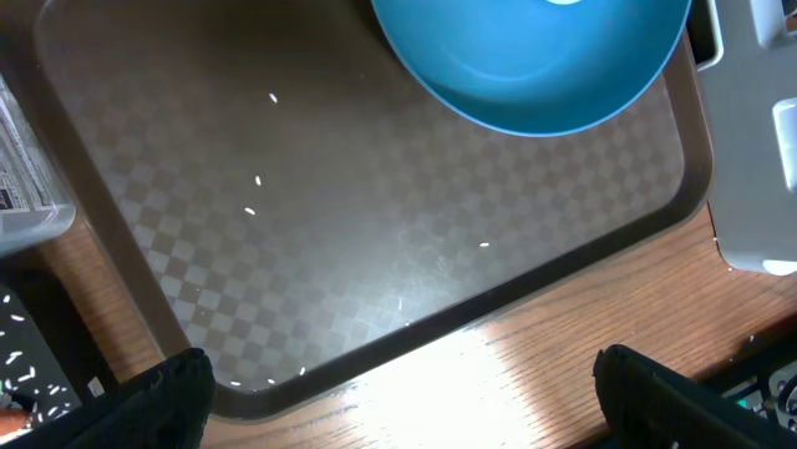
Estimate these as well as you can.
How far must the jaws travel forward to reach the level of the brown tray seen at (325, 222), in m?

0.170 metres

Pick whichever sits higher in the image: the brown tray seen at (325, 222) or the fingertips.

the brown tray seen at (325, 222)

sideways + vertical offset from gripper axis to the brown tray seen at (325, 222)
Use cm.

left by 5.0 centimetres, down by 4.4 centimetres

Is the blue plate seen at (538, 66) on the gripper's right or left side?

right

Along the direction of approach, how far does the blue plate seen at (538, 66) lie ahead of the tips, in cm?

22.8 centimetres

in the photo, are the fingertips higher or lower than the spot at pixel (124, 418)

higher

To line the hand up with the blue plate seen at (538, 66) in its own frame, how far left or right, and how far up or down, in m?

right by 0.095 metres, up by 0.048 metres

